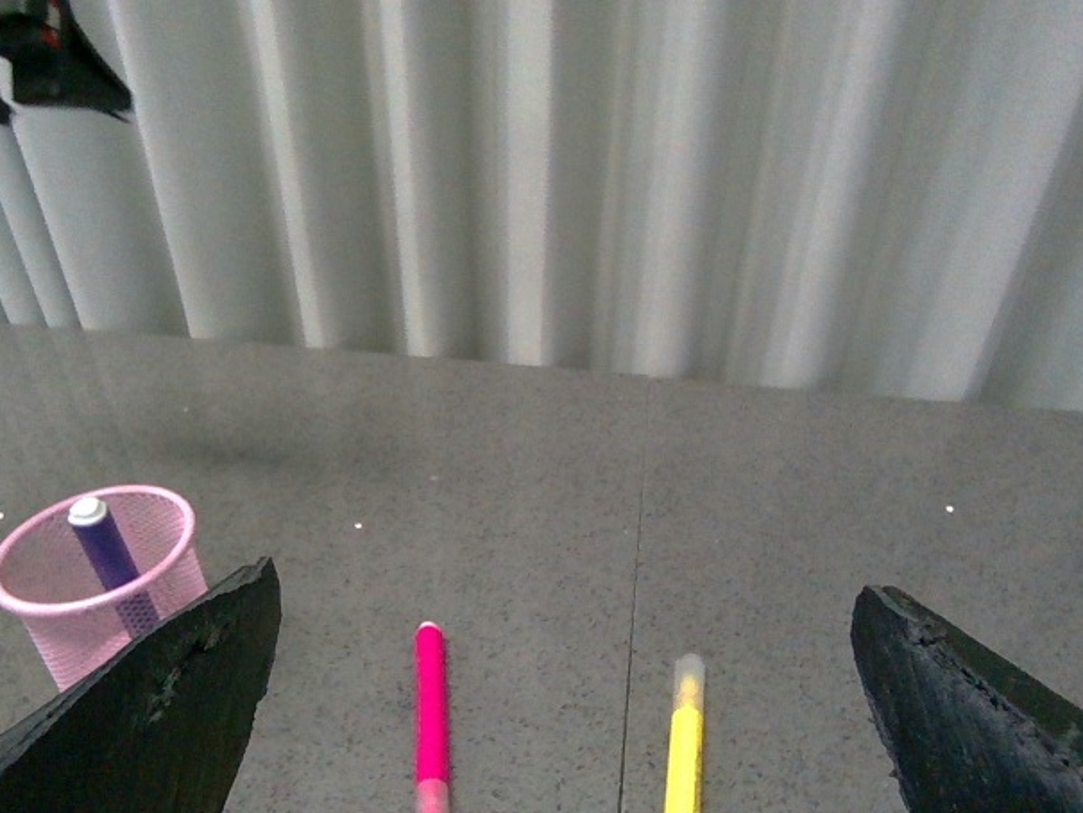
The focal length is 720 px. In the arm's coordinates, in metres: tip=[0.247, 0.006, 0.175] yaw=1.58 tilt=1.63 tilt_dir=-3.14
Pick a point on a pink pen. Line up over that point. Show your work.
Pink pen: pixel (428, 735)
Going straight down, the gripper lands: below the picture
Offset right in the picture ≈ -0.053 m
Offset up in the picture ≈ 0.155 m
Picture right, in the arm's axes = (cos(yaw), sin(yaw)) = (cos(1.58), sin(1.58)) = (-0.009, 1.000)
Picture up, in the arm's axes = (-sin(yaw), cos(yaw)) = (-1.000, -0.009)
Move = offset right × picture right + offset up × picture up = -0.053 × (-0.009, 1.000) + 0.155 × (-1.000, -0.009) = (-0.155, -0.054) m
Target = tip + move = (0.247, 0.006) + (-0.155, -0.054) = (0.092, -0.048) m
Distance to move = √((-0.155)² + (-0.054)²) = 0.164 m
Already lined up (within 0.02 m)? 0.164 ≥ 0.02, so no
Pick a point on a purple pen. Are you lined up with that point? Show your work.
Purple pen: pixel (106, 545)
Going straight down, the gripper lands: below the picture
Offset right in the picture ≈ -0.190 m
Offset up in the picture ≈ 0.179 m
Picture right, in the arm's axes = (cos(yaw), sin(yaw)) = (cos(1.58), sin(1.58)) = (-0.009, 1.000)
Picture up, in the arm's axes = (-sin(yaw), cos(yaw)) = (-1.000, -0.009)
Move = offset right × picture right + offset up × picture up = -0.190 × (-0.009, 1.000) + 0.179 × (-1.000, -0.009) = (-0.177, -0.192) m
Target = tip + move = (0.247, 0.006) + (-0.177, -0.192) = (0.070, -0.186) m
Distance to move = √((-0.177)² + (-0.192)²) = 0.261 m
Lined up (within 0.02 m)? 0.261 ≥ 0.02, so no
